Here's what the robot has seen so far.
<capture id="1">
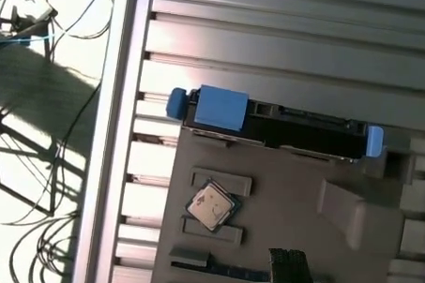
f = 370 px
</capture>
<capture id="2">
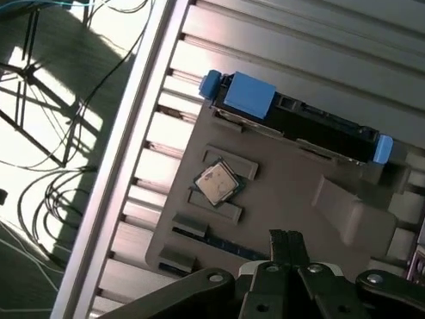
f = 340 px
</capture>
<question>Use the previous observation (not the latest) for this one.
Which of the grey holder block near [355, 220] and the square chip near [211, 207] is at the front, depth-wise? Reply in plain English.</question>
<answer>Of the grey holder block near [355, 220] and the square chip near [211, 207], the shallower in depth is the grey holder block.</answer>
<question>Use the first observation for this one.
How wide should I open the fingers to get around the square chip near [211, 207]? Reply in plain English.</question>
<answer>The span of the square chip near [211, 207] from edge to edge is 1.4 inches.</answer>
